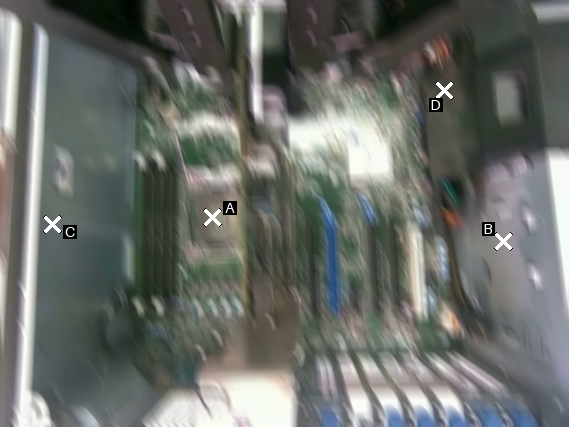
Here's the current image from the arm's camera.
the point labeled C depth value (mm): 242
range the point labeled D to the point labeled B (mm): 134
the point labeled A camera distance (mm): 365
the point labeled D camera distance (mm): 297
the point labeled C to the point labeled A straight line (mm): 150
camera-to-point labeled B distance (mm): 264
